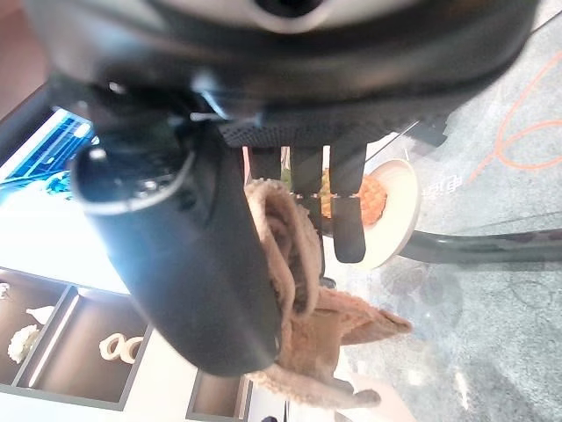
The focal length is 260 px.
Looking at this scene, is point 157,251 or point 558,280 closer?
point 157,251

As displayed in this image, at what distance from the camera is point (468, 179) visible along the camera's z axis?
2.387ft

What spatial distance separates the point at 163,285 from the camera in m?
0.062

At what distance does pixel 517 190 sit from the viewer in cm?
60.8

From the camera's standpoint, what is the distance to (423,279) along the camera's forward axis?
750mm

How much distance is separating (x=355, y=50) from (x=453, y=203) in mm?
874

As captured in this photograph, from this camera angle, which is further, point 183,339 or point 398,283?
point 398,283

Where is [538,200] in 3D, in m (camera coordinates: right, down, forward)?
(0.551, -0.040, 0.557)

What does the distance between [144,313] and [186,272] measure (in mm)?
18

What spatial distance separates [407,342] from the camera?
0.714m

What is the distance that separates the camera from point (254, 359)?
0.282 ft

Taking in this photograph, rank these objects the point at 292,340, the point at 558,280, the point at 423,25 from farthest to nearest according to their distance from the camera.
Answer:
1. the point at 558,280
2. the point at 292,340
3. the point at 423,25

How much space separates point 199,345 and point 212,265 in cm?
2.9

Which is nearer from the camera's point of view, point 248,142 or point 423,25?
point 423,25

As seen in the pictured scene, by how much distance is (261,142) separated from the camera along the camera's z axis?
0.235 ft

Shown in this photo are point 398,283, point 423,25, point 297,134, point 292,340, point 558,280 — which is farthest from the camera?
point 398,283

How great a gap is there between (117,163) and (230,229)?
2.8cm

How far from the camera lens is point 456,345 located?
23.09 inches

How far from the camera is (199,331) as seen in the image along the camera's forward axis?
72 mm

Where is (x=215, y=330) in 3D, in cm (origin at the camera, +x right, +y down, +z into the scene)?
(-1.8, 3.1, 7.4)

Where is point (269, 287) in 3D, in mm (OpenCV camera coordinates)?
(-4, 23, 87)

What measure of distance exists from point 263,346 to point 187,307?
1.33 inches

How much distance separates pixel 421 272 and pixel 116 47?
0.861m
